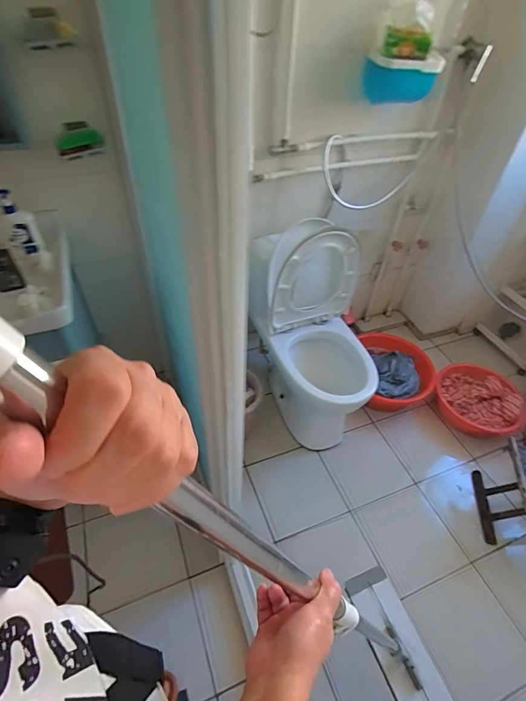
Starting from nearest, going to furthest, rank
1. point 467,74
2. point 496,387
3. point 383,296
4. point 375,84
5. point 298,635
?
point 298,635 → point 375,84 → point 467,74 → point 496,387 → point 383,296

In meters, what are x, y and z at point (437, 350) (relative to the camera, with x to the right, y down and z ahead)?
(0.979, 0.002, 2.107)

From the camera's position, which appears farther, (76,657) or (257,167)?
(257,167)

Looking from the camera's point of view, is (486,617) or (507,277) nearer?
(486,617)

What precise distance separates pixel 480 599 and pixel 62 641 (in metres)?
1.395

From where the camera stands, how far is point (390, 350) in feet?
6.060

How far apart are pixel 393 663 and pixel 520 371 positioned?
5.117 ft

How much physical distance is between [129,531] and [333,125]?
4.534 feet

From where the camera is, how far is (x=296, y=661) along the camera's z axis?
0.326 metres

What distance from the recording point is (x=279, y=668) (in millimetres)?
322

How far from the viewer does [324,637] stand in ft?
1.154

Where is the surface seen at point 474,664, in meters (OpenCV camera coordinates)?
(0.629, 0.932, 1.114)

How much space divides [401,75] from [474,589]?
5.416 feet

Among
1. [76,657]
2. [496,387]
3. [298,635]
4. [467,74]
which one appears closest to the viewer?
[76,657]

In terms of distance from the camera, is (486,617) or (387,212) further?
(387,212)

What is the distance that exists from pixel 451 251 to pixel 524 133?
55.2cm

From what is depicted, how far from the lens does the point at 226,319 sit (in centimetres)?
45.7

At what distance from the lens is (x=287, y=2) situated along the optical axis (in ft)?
3.503

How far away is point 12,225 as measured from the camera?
3.405 ft

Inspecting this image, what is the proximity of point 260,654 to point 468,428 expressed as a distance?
1578 millimetres

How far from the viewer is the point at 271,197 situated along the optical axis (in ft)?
4.682

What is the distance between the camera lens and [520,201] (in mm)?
1612

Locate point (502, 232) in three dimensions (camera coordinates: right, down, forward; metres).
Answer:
(1.104, -0.544, 1.728)
